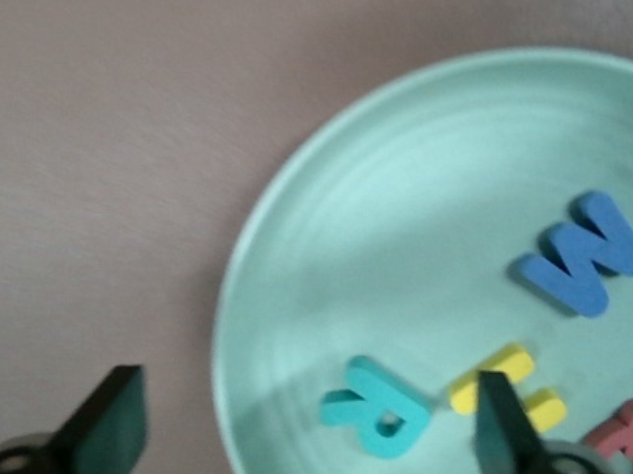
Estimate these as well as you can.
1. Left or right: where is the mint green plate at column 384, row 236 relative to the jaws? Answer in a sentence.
That's right.
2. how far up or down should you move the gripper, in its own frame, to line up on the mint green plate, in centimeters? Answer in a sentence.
Nudge it 3.8 cm up.
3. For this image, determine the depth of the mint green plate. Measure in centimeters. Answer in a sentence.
I'd estimate 20.8 cm.
